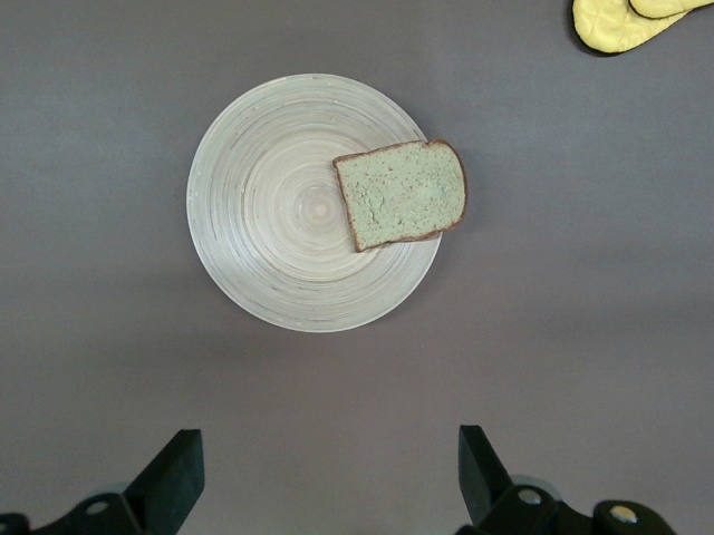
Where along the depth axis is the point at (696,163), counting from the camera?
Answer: Approximately 531 millimetres.
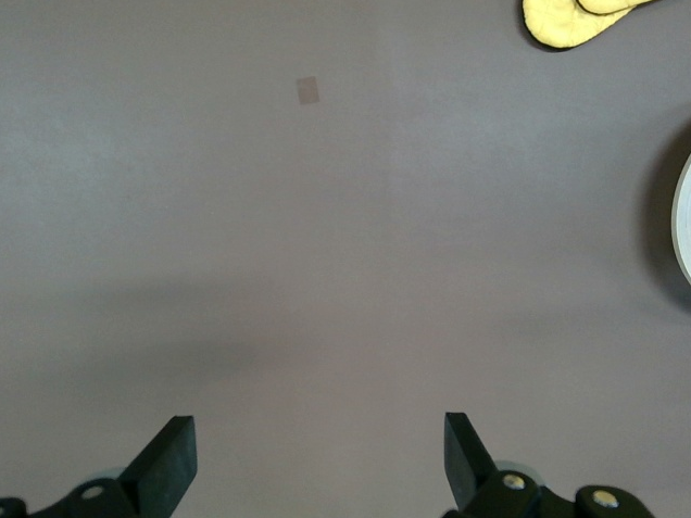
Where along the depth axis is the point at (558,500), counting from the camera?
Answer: Approximately 104 millimetres.
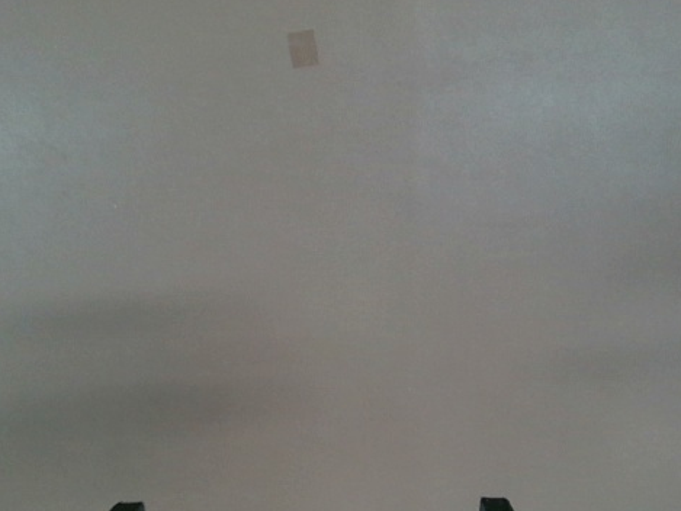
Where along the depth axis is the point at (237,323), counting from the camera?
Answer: Approximately 539 millimetres.
